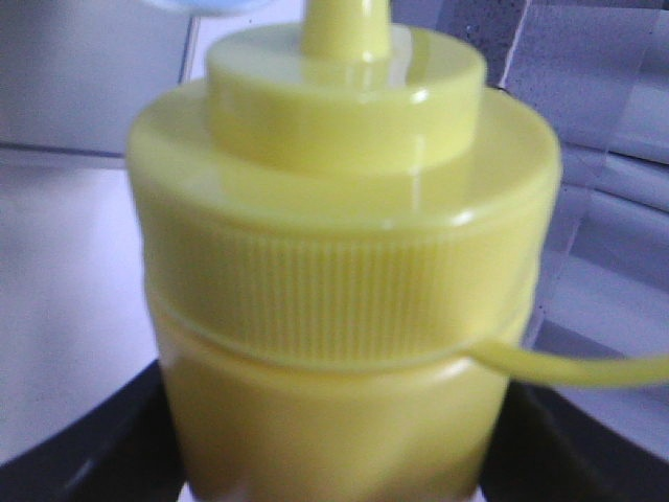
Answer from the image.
The surface at (427, 134) has a depth from the camera of 64 millimeters.
The surface at (523, 441) is at a depth of 82 millimeters.
The camera is separated from the surface at (166, 323) by 71 millimeters.
The depth of the surface at (457, 96) is 68 millimeters.
The camera's distance to the surface at (156, 109) comes out to 76 millimeters.
